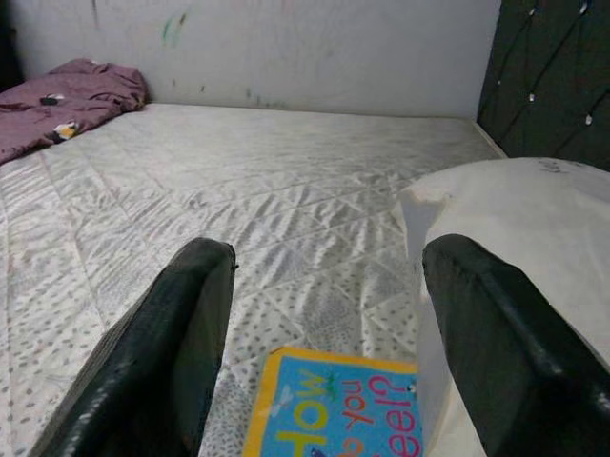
**Question:** What's the camera depth reading for the book @ x=342, y=410?
Options: 18.3 cm | 38.1 cm
**Answer:** 38.1 cm

**Question:** Depth to the spot at pixel x=174, y=300, please.
Options: 6.8 cm | 0.9 cm | 1.8 cm | 3.5 cm
**Answer:** 6.8 cm

**Question:** What is the depth value of the spot at pixel x=144, y=120?
Options: 197.8 cm | 131.5 cm
**Answer:** 131.5 cm

**Question:** How far off is the spot at pixel x=392, y=356 from whoever took this picture?
Options: 24.5 cm | 7.2 cm | 45.2 cm | 13.3 cm
**Answer:** 45.2 cm

**Question:** The spot at pixel x=304, y=264 closer than 30 cm to the lens?
Options: Yes | No
**Answer:** No

**Question:** Out of the spot at pixel x=424, y=398 and the spot at pixel x=398, y=239, which is closer in?
Options: the spot at pixel x=424, y=398 | the spot at pixel x=398, y=239
**Answer:** the spot at pixel x=424, y=398

**Question:** I need the actual distance from the spot at pixel x=144, y=120 to the book @ x=342, y=410, not the on-screen one.
Options: 478.2 cm | 242.1 cm | 62.0 cm | 122.6 cm
**Answer:** 122.6 cm

